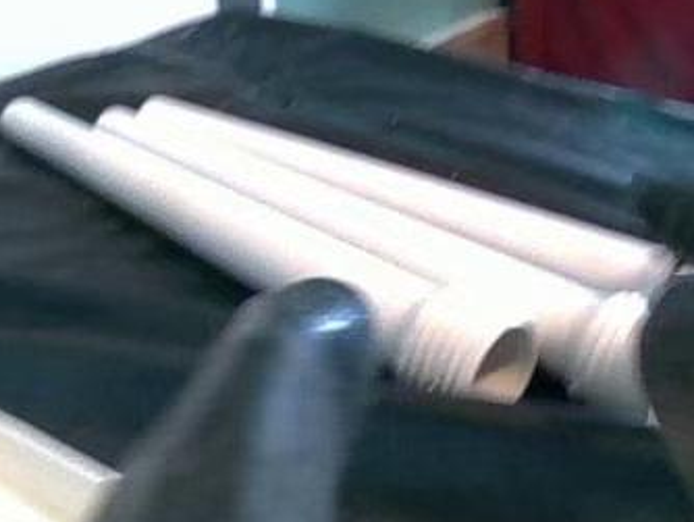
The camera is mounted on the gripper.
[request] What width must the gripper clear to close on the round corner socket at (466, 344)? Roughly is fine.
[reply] Best guess: 56 mm.
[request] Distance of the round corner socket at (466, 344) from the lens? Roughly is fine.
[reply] Roughly 336 mm from the viewpoint.
